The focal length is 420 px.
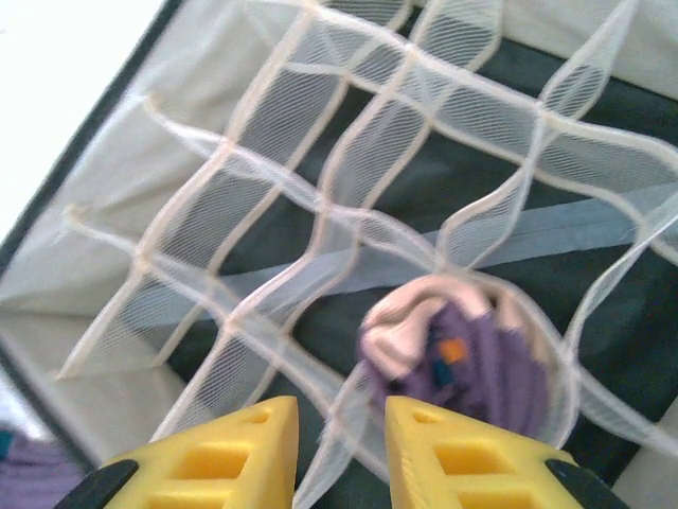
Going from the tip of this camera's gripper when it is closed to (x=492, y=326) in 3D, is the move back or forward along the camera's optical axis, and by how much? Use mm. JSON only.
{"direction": "forward", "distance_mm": 61}

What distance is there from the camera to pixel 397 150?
273 millimetres

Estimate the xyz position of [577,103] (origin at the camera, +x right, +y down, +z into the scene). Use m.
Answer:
(0.141, -0.092, 0.244)

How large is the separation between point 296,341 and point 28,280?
16.1 centimetres

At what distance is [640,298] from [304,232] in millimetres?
197

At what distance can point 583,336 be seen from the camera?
0.22 metres

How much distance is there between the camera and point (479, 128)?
25.9 centimetres

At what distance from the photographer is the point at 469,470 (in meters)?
0.07

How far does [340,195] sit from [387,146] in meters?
0.04

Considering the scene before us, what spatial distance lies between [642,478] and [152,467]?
9.43 inches

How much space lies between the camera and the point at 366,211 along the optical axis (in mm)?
272

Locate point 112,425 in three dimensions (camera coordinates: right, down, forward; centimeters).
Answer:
(-11.9, 8.8, 21.7)

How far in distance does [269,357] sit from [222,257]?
8.0cm

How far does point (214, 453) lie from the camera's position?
0.07m

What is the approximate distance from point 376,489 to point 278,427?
198 millimetres

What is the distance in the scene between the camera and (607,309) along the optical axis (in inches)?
8.66

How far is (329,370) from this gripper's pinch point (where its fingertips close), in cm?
17.0

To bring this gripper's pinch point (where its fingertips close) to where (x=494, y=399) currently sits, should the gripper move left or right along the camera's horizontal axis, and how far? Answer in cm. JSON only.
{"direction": "right", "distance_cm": 5.6}

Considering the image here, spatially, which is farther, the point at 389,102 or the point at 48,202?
the point at 389,102

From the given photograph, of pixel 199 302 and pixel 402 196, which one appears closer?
pixel 402 196

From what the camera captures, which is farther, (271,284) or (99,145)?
(271,284)

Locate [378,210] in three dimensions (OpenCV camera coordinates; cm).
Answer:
(2.6, -3.1, 27.0)

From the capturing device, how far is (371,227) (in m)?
0.27

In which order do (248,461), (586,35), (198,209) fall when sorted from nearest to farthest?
1. (248,461)
2. (586,35)
3. (198,209)

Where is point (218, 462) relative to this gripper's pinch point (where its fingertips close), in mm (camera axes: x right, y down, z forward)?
(-22, 0, -22)

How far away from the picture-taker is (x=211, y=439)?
0.231 feet

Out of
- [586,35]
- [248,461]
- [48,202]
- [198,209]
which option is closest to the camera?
[248,461]
